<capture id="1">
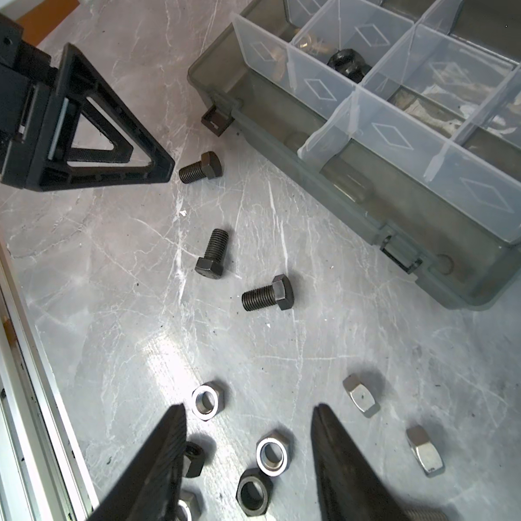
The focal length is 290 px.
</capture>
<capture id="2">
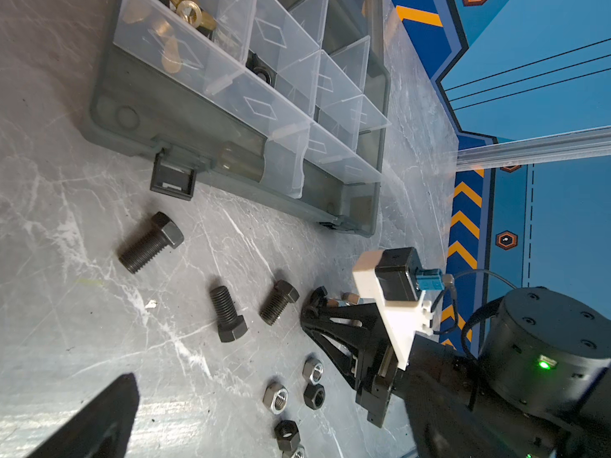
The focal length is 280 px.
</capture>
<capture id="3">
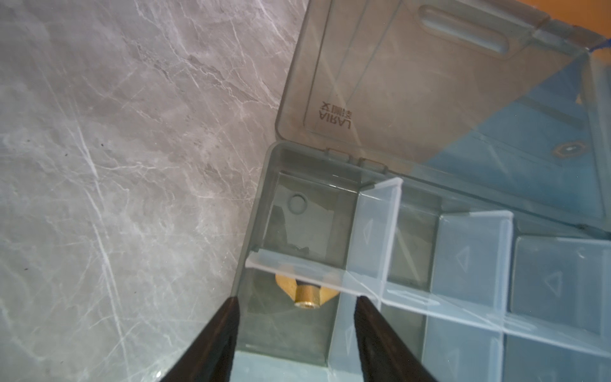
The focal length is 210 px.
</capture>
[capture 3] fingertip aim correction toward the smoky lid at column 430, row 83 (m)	right by 0.126; up by 0.079
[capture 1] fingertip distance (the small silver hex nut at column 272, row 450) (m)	0.156
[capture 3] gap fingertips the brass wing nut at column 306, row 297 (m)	0.054
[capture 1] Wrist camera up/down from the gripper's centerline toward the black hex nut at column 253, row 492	down
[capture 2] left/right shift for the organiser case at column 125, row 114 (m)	left by 0.097
